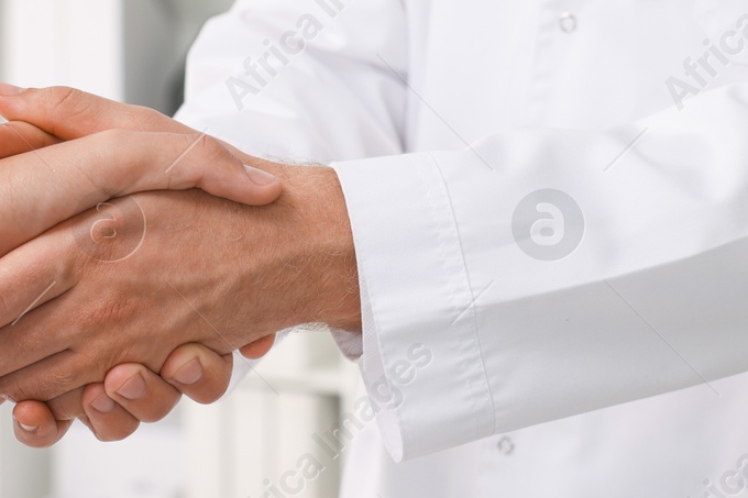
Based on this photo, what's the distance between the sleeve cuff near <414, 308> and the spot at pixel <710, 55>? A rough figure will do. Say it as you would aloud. ten inches
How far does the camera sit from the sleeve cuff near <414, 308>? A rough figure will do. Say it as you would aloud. thirty-nine inches
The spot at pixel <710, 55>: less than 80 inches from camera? yes
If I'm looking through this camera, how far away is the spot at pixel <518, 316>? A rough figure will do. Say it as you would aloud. thirty-nine inches
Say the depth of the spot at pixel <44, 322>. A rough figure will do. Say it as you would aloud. forty-two inches
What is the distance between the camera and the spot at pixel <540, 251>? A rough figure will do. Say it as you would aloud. thirty-nine inches
